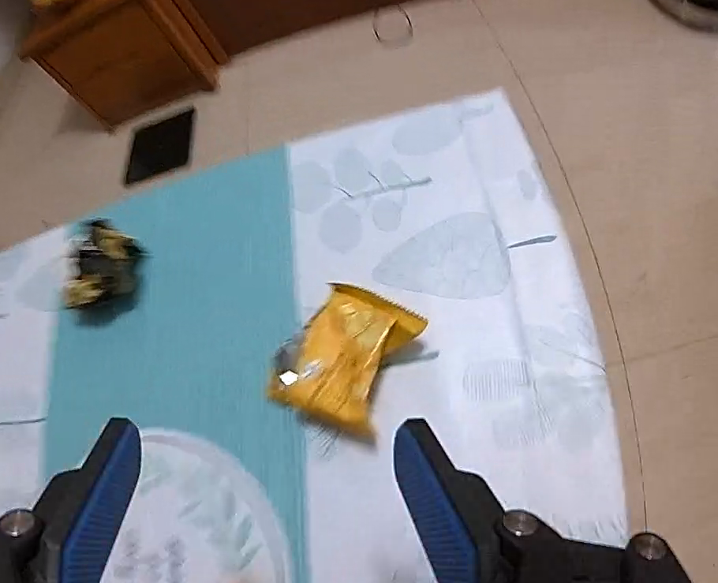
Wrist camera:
### Please identify which of the surface at (335, 543) and the surface at (405, 72) is nearest the camera. Use a full sentence.
The surface at (335, 543) and the surface at (405, 72) differ in depth, and the closer of them is the surface at (335, 543).

### Depth check: is the surface at (293, 524) in front of the surface at (435, 71) from the camera's point of view?
Yes.

### Determine the distance from the surface at (250, 132) to the surface at (435, 71). Use a full sentence.
A straight line from the surface at (250, 132) to the surface at (435, 71) would be 56 cm long.

### Between the surface at (335, 543) and the surface at (445, 69), what's the distance? Use a full sentence.
Going straight from the surface at (335, 543) to the surface at (445, 69) covers 127 cm.

### From where the camera stands, is the surface at (140, 323) or the surface at (250, 132) closer? Use a full sentence.
Between the surface at (140, 323) and the surface at (250, 132), the one that comes first in depth is the surface at (140, 323).

### Depth to the surface at (445, 69), please. Use a full sentence.
In camera coordinates, the surface at (445, 69) has a depth of 124 cm.

